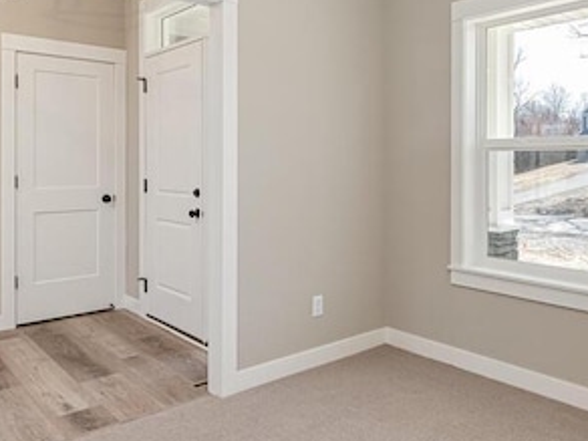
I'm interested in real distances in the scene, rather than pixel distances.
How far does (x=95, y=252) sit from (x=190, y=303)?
4.08ft

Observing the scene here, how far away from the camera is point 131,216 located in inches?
201

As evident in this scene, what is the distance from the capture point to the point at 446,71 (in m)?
3.46

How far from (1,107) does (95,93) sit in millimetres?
710

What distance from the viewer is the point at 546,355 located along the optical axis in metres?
3.05

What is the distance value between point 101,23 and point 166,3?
766 mm

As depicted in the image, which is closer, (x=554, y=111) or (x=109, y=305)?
(x=554, y=111)

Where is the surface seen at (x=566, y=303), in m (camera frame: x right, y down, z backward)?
(1.43, 0.43, -2.94)

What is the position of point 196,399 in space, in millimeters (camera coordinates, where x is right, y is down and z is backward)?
(-490, 932, -3305)

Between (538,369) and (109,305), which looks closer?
(538,369)

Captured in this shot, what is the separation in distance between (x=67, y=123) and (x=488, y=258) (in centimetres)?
342

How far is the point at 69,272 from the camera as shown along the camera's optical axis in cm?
499

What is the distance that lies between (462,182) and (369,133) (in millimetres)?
762

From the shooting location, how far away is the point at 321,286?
372 centimetres

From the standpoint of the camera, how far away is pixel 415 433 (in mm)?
2777

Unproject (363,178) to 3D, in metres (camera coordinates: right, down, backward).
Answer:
(0.48, -0.29, -3.87)

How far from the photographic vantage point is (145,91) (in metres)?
4.77

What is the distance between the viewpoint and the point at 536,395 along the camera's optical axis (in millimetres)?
3081

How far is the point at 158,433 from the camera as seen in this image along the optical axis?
2.93 metres

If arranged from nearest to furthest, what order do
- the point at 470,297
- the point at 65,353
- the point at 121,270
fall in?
the point at 470,297
the point at 65,353
the point at 121,270

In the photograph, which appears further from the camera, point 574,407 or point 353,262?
point 353,262

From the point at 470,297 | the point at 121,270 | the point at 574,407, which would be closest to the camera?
the point at 574,407

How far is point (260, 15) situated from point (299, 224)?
1245 mm
